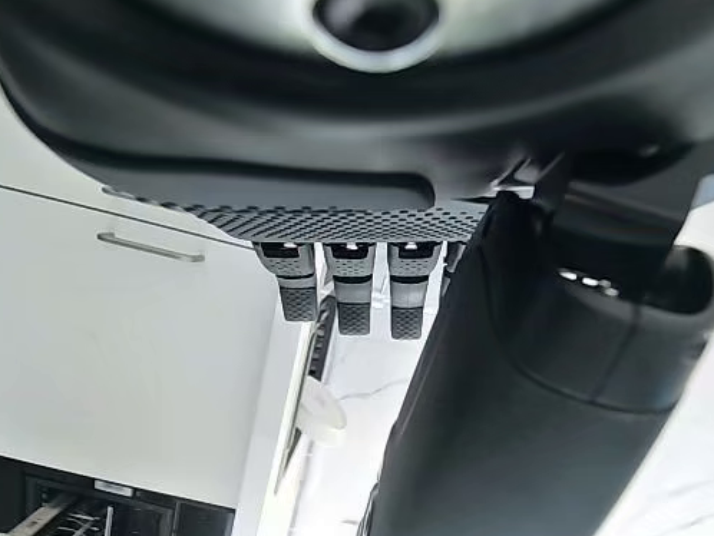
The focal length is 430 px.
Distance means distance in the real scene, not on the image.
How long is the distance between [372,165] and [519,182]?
23 millimetres

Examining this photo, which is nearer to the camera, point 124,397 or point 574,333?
point 574,333

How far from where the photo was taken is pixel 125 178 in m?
0.071

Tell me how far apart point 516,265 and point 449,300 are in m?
0.014

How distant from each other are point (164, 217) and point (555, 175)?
0.623m

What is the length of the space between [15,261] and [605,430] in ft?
2.562

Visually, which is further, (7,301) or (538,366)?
(7,301)

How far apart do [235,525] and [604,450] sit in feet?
2.418

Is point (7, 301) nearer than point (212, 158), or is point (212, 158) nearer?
point (212, 158)

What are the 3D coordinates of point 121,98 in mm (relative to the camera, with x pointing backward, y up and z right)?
(-58, 20, -28)

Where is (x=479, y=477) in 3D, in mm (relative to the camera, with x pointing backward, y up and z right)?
(-71, -36, 21)

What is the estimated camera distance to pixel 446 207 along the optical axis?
85 millimetres

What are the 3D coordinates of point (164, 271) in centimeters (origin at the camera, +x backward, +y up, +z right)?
(-63.1, -0.7, -26.8)

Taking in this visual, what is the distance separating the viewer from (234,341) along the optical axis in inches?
25.29

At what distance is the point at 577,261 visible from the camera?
0.059 meters

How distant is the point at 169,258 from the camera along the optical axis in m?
0.627

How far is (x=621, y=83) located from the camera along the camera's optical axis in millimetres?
51

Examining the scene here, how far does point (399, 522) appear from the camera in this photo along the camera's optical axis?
7.8cm

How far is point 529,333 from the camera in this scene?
0.062m

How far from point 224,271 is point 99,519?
0.501 m

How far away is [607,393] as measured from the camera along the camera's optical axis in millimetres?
59
